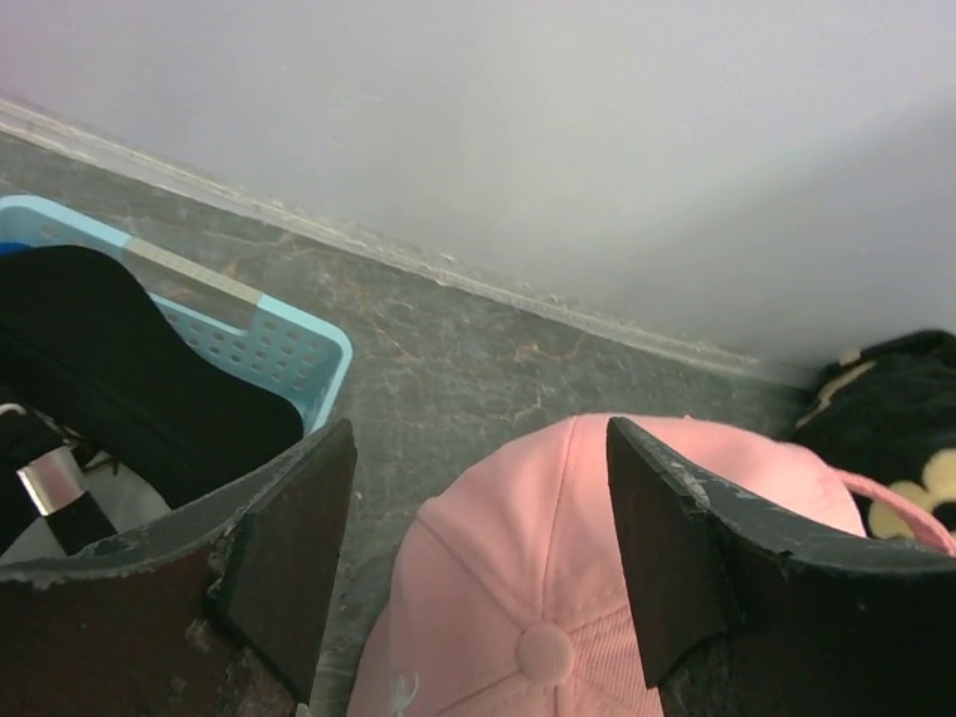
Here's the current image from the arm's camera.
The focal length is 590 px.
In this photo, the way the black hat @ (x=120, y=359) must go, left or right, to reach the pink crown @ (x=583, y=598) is right.
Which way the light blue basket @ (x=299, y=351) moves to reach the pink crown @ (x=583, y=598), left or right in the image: right.
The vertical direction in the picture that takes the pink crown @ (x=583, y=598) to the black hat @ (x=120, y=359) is up.
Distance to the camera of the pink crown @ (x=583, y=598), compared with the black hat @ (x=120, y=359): closer.
